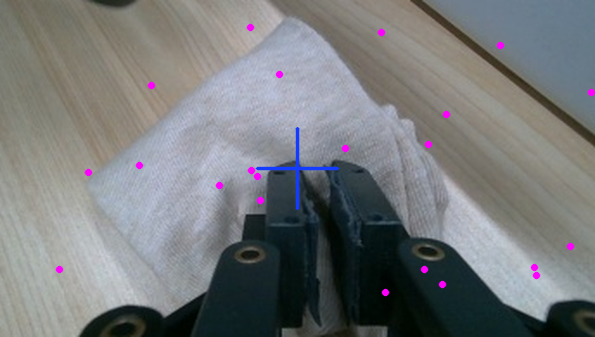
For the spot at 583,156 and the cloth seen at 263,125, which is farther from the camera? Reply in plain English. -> Of the spot at 583,156 and the cloth seen at 263,125, the one farther from the camera is the spot at 583,156.
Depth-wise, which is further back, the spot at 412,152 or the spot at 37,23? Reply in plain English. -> Of the spot at 412,152 and the spot at 37,23, the one with the larger depth is the spot at 37,23.
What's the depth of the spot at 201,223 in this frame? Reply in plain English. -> The spot at 201,223 sits 9.0cm from the camera.
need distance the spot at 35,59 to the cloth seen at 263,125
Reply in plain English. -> Going straight from the spot at 35,59 to the cloth seen at 263,125 covers 12.0cm.
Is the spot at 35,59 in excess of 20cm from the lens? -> No
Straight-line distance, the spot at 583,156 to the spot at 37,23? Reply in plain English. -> The distance from the spot at 583,156 to the spot at 37,23 is 22.0cm.
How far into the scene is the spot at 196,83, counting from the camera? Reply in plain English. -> The scene depth at the spot at 196,83 is 14.3cm.
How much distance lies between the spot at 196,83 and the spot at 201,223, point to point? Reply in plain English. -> Measured point to point, the spot at 196,83 and the spot at 201,223 are 7.2cm apart.
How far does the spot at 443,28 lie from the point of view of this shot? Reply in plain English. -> The distance between the camera and the spot at 443,28 comes out to 14.9cm.
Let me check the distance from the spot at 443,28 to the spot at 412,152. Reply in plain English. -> Taking depth into account, the spot at 443,28 and the spot at 412,152 are 7.8cm apart.
